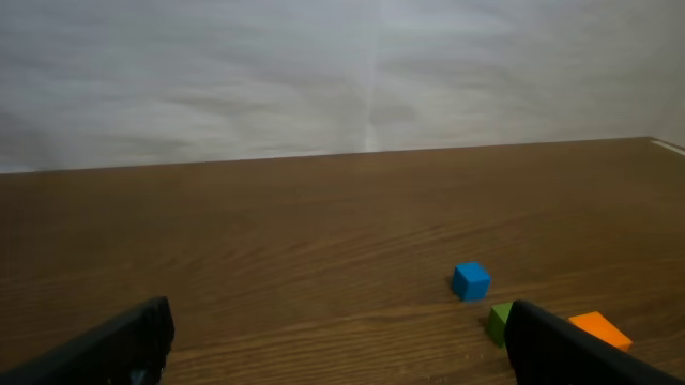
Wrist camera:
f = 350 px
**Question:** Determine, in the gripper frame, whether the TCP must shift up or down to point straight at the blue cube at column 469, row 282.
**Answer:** Down.

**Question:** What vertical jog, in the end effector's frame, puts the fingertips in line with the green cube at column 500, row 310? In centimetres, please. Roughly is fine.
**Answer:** 16 cm down.

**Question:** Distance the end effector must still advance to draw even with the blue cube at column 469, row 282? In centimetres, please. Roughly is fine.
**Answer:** ~20 cm.

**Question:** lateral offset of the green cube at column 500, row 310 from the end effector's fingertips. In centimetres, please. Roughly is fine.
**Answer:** 14 cm right.

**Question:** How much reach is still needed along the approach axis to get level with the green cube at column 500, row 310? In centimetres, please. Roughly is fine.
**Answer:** ~17 cm.

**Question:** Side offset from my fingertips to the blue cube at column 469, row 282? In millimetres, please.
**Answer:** 120 mm right.

